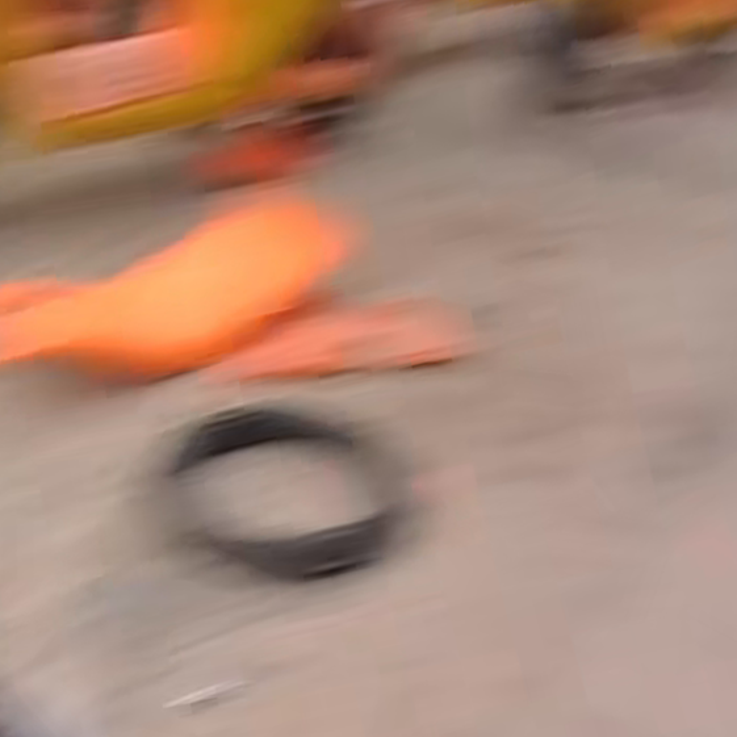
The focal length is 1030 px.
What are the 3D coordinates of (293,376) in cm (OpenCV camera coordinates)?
(-13.3, 1.7, 181.4)

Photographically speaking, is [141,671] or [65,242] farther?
[65,242]

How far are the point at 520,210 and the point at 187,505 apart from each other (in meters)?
1.46

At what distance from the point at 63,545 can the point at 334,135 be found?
5.080ft

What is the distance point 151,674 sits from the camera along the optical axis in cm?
116.2

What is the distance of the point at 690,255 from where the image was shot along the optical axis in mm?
2360

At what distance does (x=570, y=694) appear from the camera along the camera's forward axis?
111.9cm

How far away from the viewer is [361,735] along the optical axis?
1.14m

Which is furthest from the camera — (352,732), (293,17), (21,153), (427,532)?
(293,17)

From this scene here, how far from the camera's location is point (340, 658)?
3.945ft

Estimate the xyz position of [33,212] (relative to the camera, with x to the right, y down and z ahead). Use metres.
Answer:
(-0.751, -0.346, 2.318)

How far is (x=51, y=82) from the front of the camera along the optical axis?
7.393ft

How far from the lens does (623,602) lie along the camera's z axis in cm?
121.9

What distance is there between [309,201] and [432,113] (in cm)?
36.3

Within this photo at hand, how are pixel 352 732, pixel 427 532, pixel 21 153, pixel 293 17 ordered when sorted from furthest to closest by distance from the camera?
1. pixel 293 17
2. pixel 21 153
3. pixel 427 532
4. pixel 352 732

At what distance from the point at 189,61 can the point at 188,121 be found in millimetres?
130

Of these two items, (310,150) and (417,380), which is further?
(310,150)

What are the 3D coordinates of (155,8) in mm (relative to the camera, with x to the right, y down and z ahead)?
(-505, -836, 2512)

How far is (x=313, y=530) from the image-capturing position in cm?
124.1

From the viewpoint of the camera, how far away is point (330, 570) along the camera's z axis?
1.28 m

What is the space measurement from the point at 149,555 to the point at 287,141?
1.51 meters

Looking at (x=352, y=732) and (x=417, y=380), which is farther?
(x=417, y=380)

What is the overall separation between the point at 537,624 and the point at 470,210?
1.59m
